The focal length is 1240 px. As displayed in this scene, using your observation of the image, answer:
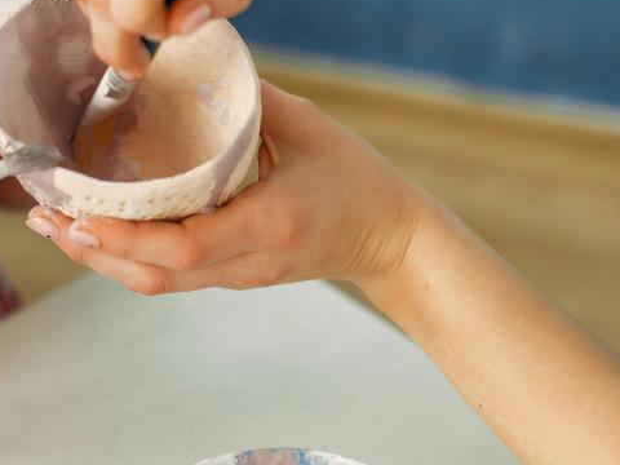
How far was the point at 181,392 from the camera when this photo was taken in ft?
2.84

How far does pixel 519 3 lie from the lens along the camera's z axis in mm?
2096

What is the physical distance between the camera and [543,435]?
72 cm

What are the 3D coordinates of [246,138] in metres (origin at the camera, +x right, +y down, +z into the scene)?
(-0.03, -0.05, 0.62)

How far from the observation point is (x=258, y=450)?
712mm

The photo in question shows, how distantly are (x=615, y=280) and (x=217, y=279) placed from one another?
1413 millimetres

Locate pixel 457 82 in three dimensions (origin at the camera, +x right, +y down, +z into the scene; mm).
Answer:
(258, -266, 2221)

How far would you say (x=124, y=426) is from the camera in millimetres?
836

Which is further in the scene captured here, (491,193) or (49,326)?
(491,193)

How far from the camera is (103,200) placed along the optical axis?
61 cm

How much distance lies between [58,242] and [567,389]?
0.97 feet

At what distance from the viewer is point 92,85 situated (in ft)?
2.39

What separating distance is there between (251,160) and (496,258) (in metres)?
0.20

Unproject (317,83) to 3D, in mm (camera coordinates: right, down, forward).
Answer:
(13, -269, 2244)

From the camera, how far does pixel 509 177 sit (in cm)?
219

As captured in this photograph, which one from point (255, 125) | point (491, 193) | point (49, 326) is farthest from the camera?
point (491, 193)

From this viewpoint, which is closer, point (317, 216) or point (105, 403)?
point (317, 216)

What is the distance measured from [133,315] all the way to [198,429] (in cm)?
12

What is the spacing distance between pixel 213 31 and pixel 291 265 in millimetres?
147

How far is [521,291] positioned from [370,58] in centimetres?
151

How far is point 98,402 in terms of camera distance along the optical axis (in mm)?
854

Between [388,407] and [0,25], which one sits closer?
[0,25]

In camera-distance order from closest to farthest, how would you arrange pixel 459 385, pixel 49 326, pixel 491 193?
pixel 459 385 → pixel 49 326 → pixel 491 193
